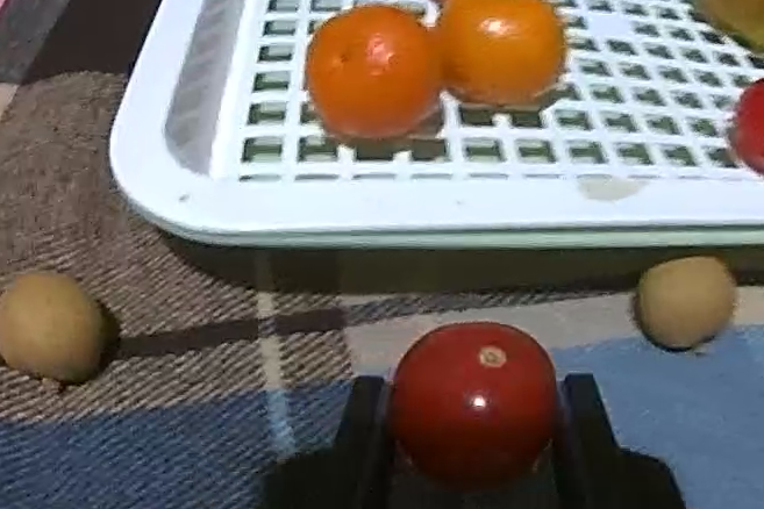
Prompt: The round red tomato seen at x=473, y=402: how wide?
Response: I'd say 3 cm.

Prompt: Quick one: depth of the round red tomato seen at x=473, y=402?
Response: It's about 11 cm away.

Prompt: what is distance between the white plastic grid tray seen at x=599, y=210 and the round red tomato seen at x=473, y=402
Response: Somewhere around 6 cm.

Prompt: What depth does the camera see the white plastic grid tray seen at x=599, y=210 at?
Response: Close to 16 cm.

